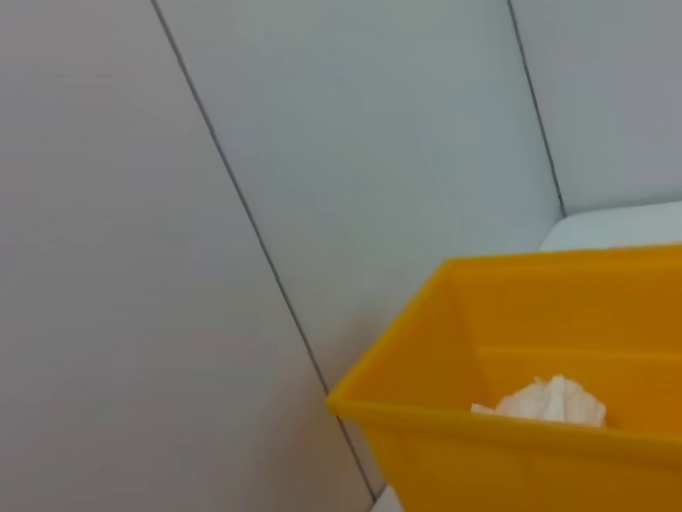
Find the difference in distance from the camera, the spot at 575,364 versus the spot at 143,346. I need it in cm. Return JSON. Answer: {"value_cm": 8.7}
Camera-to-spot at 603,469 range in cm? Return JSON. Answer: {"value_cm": 25.8}
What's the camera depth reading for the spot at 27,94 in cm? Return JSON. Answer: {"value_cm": 27.1}
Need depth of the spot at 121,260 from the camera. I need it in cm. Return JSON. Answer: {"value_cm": 29.6}
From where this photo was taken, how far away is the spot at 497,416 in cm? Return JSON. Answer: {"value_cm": 27.5}
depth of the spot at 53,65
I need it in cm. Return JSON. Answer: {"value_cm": 28.0}
